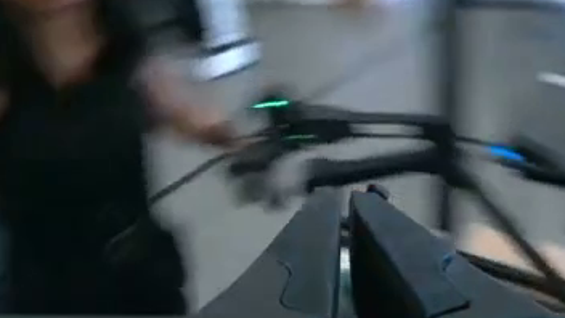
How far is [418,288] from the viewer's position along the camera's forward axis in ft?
0.231

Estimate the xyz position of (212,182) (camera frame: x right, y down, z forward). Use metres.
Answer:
(-0.414, 0.135, 3.142)

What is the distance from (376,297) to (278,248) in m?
0.023

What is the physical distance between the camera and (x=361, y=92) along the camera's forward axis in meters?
3.282

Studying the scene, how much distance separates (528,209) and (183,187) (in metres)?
1.884

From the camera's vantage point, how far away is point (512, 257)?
2.973ft

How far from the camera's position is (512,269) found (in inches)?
34.69

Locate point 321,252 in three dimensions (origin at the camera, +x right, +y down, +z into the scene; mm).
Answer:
(6, 13, 76)

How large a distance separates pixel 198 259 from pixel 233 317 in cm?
255.8

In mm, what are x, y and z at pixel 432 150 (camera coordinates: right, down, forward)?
(234, -14, 804)

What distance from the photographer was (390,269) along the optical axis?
8.1 cm

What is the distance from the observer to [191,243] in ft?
8.732

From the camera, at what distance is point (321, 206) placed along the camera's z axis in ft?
0.310

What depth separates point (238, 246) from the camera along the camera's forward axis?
2.581 m

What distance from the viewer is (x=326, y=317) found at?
59 millimetres
